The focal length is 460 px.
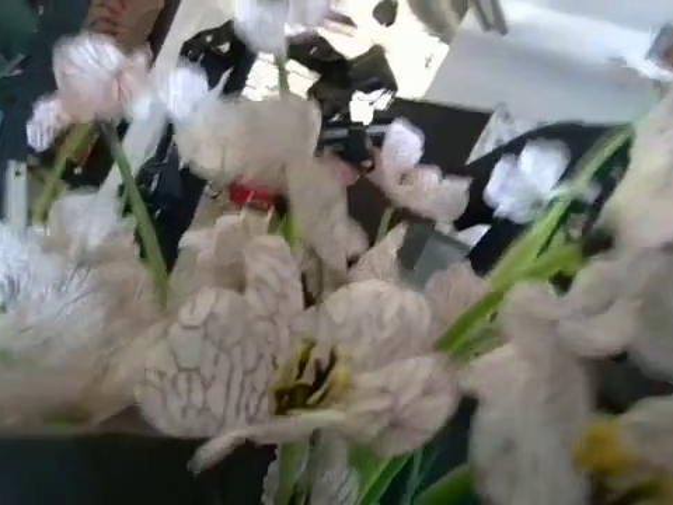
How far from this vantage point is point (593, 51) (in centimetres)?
295.3

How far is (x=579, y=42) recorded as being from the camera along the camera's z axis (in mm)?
3001

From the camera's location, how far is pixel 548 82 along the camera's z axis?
3064mm

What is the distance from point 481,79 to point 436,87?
1.128 feet

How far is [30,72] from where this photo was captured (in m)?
0.655

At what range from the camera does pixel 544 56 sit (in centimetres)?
310.1

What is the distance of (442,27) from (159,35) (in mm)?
2099

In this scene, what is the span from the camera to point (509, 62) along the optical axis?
126.71 inches

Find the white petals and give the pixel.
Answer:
[288,365]

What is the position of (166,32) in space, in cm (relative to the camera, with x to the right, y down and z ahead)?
(-106.3, -137.5, 289.9)

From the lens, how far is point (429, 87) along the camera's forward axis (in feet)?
11.502

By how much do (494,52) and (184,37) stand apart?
2142 millimetres

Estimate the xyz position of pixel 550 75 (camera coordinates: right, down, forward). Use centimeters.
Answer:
(148.2, -122.9, 306.5)

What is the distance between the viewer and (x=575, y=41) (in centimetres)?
301.1
